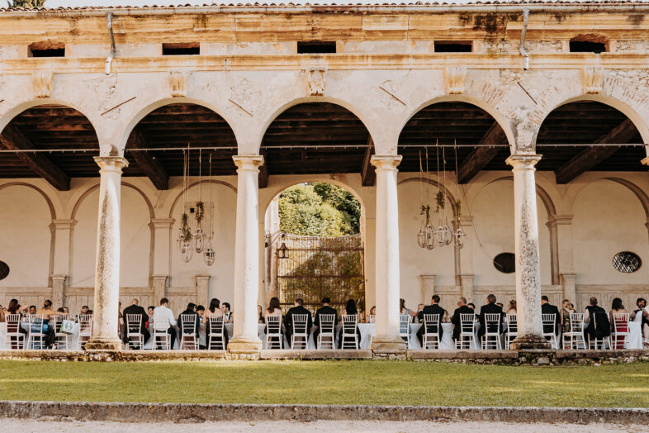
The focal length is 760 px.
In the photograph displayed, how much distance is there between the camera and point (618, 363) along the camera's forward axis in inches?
540

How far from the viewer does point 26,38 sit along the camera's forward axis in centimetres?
1493

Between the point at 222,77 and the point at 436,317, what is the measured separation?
268 inches

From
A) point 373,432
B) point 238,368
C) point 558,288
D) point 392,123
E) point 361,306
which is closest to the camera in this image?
point 373,432

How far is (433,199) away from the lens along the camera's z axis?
21.4 meters

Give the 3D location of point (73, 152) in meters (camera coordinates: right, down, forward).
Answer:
(-6.59, -1.68, 19.65)

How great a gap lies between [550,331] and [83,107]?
10.7m

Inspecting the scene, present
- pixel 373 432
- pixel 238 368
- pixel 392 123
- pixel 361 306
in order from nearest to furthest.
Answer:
1. pixel 373 432
2. pixel 238 368
3. pixel 392 123
4. pixel 361 306

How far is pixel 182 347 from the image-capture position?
54.6 feet

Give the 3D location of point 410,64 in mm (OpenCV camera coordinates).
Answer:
(1707, -3018, 14930)

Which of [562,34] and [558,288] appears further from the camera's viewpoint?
[558,288]

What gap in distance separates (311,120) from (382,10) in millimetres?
3481

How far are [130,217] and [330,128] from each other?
708 cm

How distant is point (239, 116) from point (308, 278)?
12.2 meters

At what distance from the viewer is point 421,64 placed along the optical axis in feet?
49.0

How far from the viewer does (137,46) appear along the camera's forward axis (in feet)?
49.3

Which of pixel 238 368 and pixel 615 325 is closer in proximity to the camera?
pixel 238 368

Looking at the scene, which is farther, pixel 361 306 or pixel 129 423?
pixel 361 306

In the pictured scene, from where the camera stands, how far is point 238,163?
47.8 feet

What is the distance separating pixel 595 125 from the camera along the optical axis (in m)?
17.7

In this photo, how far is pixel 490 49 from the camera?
15.0 metres

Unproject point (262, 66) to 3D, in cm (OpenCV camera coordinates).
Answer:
(-124, -298, 1489)

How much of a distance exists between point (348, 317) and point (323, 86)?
502 centimetres
